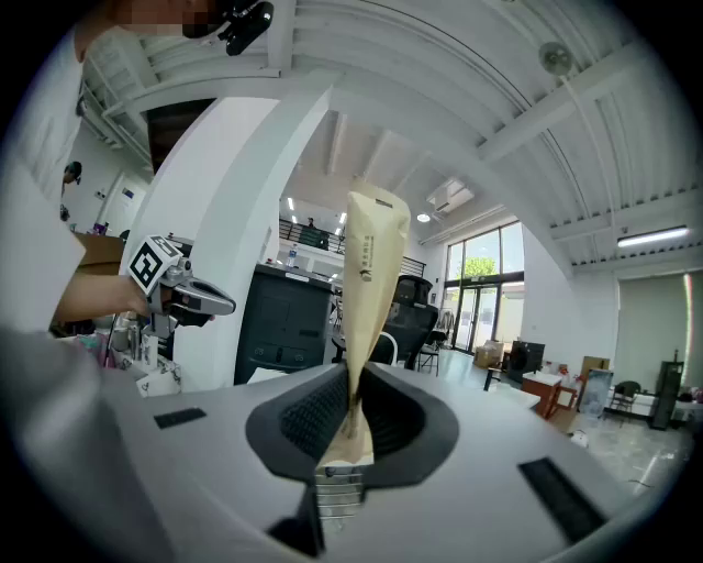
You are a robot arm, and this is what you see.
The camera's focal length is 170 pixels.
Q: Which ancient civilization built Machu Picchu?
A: The Inca built Machu Picchu in the 15th century.
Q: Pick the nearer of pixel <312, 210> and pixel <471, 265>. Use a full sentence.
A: From the camera's viewpoint, the closer of pixel <312, 210> and pixel <471, 265> is pixel <471, 265>.
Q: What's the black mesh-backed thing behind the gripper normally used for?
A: Sitting on
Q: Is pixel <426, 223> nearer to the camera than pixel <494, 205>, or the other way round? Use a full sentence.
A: When pixel <494, 205> and pixel <426, 223> are compared by distance to the camera, the closer is pixel <494, 205>.
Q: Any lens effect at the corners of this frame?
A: Yes, dark fisheye vignetting
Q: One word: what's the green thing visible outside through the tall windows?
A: Tree
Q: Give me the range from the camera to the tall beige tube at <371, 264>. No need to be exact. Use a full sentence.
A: Along the camera's viewing axis, the tall beige tube at <371, 264> is 0.1 m out.
